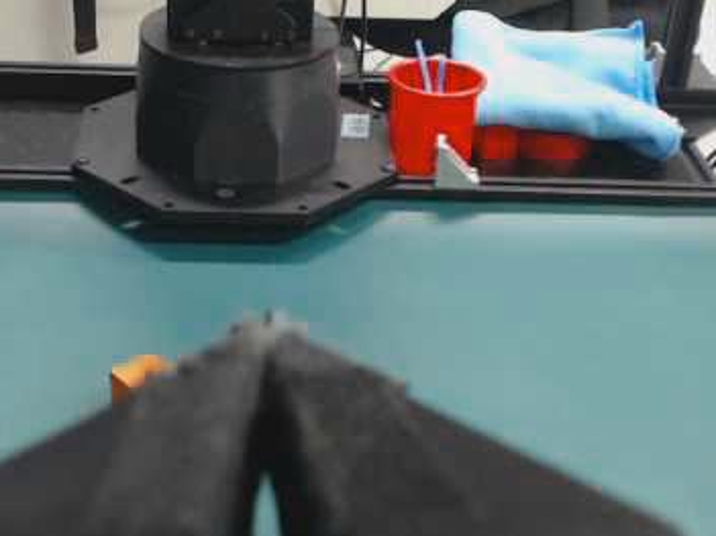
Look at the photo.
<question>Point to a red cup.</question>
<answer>431,115</answer>
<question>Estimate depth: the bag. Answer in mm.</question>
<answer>Not in this picture</answer>
